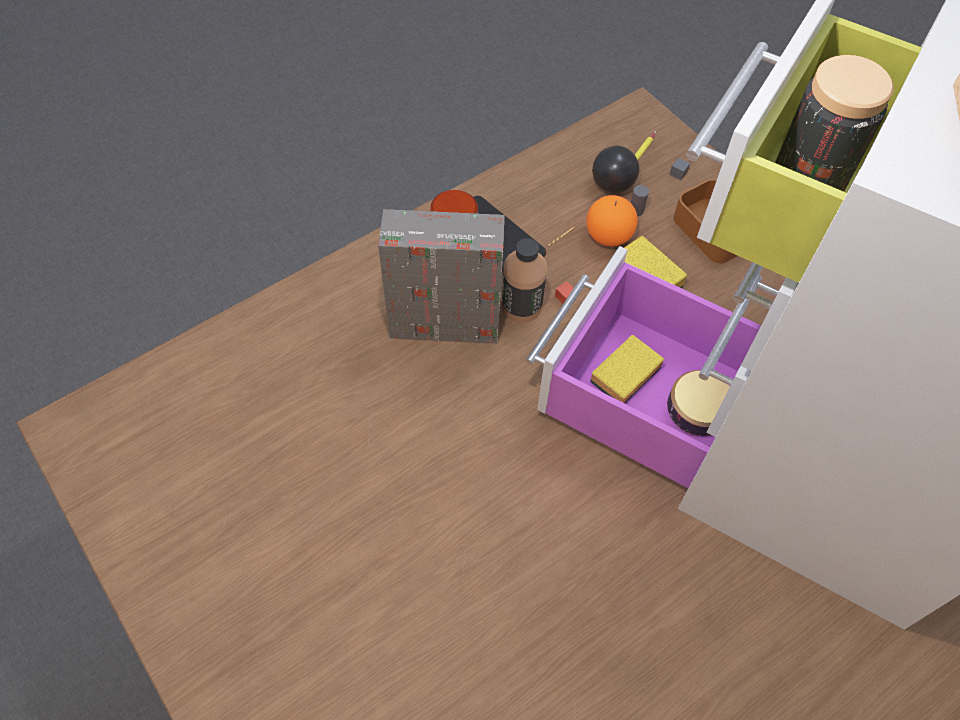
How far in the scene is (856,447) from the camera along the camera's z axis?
0.860 m

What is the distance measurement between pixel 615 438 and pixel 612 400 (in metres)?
0.079

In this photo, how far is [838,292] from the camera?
2.365 ft

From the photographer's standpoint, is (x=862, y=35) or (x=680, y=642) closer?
(x=862, y=35)

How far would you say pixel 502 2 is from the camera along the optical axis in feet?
10.050

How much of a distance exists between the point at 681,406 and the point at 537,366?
208 millimetres

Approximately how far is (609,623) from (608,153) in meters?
0.698

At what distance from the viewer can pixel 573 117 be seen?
109.65 inches

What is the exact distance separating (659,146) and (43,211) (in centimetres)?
187.2

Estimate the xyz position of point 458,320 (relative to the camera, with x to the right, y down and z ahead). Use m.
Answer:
(-0.029, -0.054, 1.230)

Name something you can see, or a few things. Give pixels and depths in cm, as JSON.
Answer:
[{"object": "ball", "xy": [615, 169], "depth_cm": 136.7}, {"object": "box", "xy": [442, 274], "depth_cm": 114.2}]

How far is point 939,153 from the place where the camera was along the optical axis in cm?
65.1

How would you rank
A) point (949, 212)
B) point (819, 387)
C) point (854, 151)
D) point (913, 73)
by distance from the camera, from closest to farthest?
point (949, 212) → point (913, 73) → point (854, 151) → point (819, 387)

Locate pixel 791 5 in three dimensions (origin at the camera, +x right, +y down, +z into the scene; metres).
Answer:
(1.063, -1.210, 3.081)

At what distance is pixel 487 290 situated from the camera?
116.7 cm

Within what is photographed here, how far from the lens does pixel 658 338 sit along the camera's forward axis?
1.263 m

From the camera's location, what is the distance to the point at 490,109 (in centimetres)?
279.7

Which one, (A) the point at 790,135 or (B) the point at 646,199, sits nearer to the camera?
(A) the point at 790,135
